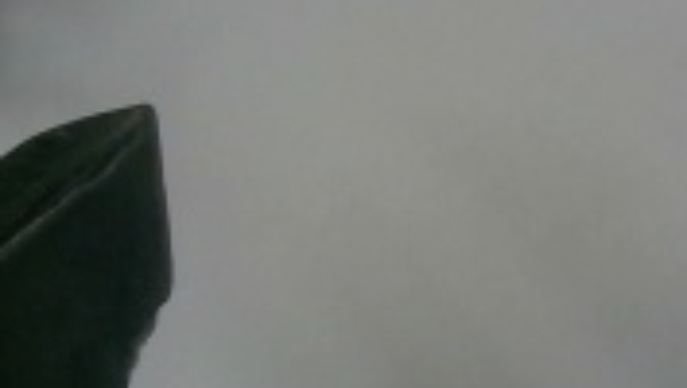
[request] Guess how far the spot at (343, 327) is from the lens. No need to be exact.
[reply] approximately 0.22 meters
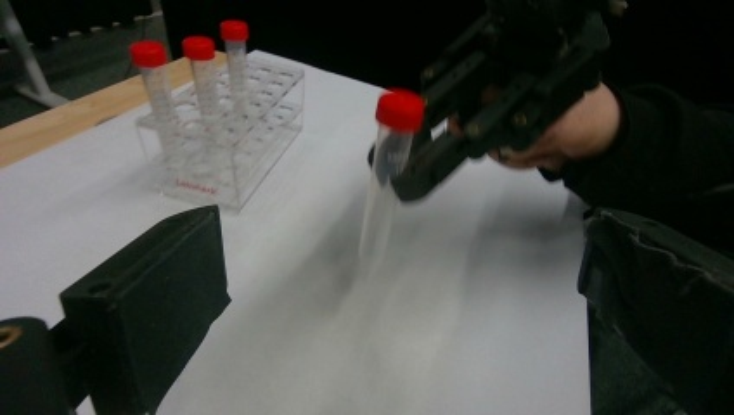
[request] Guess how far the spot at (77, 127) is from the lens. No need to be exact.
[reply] approximately 0.42 meters
